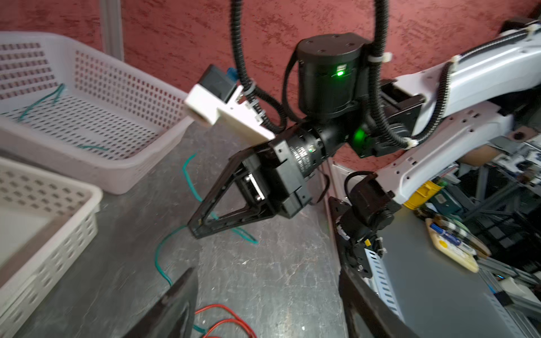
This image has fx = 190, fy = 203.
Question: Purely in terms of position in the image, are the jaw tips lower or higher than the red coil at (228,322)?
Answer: higher

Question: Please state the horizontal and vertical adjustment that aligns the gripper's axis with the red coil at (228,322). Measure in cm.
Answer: left: 5.5 centimetres; down: 20.5 centimetres

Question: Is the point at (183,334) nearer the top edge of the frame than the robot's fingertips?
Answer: no

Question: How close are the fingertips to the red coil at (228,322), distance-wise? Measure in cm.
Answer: ~22.6 centimetres

